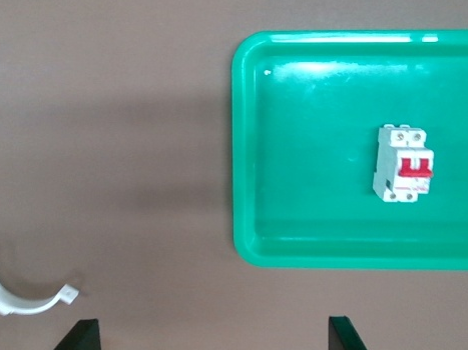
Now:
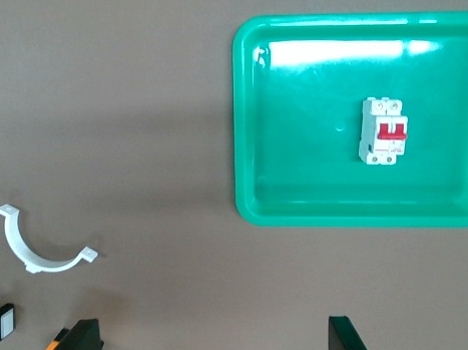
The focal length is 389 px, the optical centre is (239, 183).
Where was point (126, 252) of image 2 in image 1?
[110, 291]
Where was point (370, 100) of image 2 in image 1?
[388, 128]
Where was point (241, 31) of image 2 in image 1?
[241, 48]
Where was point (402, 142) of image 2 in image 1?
[426, 180]
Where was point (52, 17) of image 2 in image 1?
[25, 29]
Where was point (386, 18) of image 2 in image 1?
[409, 36]
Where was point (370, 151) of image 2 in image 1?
[388, 188]
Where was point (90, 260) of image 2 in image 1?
[69, 301]
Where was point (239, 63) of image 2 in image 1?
[239, 85]
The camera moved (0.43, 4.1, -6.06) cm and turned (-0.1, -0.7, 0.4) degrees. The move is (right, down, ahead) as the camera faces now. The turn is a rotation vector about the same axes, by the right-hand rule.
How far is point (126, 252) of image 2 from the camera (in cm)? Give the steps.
Match in image 1: (110, 291)
Lens distortion: small
Corrected for the turn = (110, 291) rotated by (0.1, 0.7, -0.4) degrees = (116, 291)
Disparity in y = 291 − 252 = 39 px
Pixels from centre = 291 − 183 = 108 px
Depth = (focal length × move down − pixels from centre × move ahead) / disparity = (389 × 4.1 − 108 × (-6.06)) / 39 = (1594.9 − (-654.48)) / 39 = 2249.38 / 39 = 57.7 cm
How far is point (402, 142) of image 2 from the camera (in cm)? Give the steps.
Match in image 1: (426, 180)
Lens distortion: small
Corrected for the turn = (426, 180) rotated by (0.1, 0.7, -0.4) degrees = (432, 178)
Disparity in y = 178 − 142 = 36 px
Pixels from centre = 178 − 183 = -5 px
Depth = (focal length × move down − pixels from centre × move ahead) / disparity = (389 × 4.1 − (-5) × (-6.06)) / 36 = (1594.9 − 30.3) / 36 = 1564.6 / 36 = 43.5 cm
